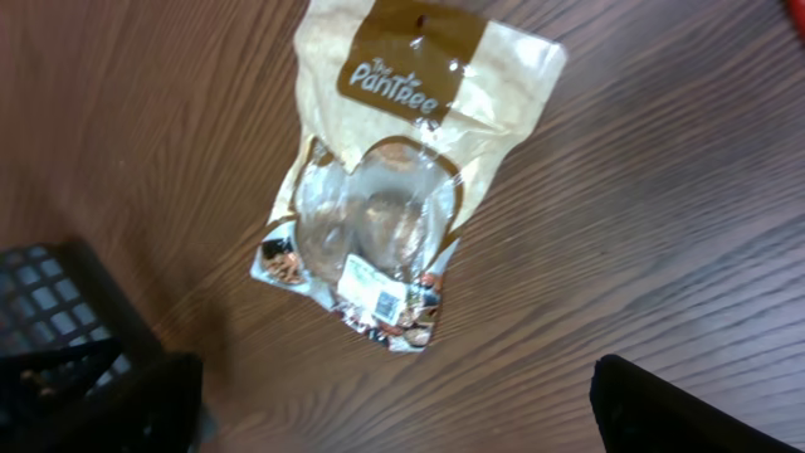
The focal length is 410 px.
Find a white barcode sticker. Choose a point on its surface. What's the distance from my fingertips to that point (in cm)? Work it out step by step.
Where the fingertips would meet: at (397, 374), depth ≈ 9.5 cm
White barcode sticker: at (370, 290), depth ≈ 28.2 cm
Ahead = object depth − fingertip depth = 28.2 − 9.5 = 18.7 cm
Right of the fingertips ≈ -1.9 cm
Down from the fingertips ≈ 1.0 cm
Total distance = √(ahead² + right² + down²) = √(18.7² + (-1.9)² + 1.0²) = 18.8 cm
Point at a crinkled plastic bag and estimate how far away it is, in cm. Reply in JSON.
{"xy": [425, 81], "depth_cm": 22.1}
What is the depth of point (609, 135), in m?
0.205
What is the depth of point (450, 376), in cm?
31.3
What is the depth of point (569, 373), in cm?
26.3
